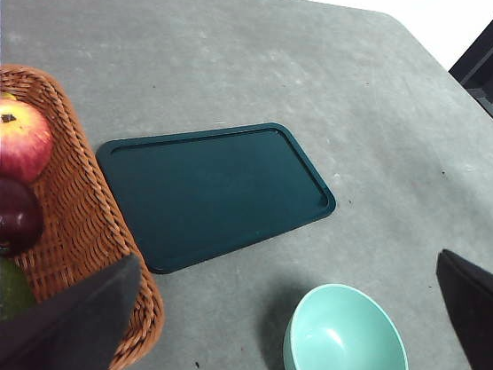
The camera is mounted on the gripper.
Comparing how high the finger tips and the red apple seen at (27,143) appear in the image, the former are lower.
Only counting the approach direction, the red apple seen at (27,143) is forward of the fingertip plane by 20.1 centimetres.
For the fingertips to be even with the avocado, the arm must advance 11.4 centimetres.
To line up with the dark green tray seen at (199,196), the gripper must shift left.
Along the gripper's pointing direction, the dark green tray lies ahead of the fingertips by 29.8 centimetres.
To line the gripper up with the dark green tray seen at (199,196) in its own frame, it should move 10.1 centimetres left and 11.5 centimetres down.
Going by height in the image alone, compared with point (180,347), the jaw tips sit higher.
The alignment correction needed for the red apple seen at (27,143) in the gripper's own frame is 20.9 centimetres left and 2.4 centimetres down.
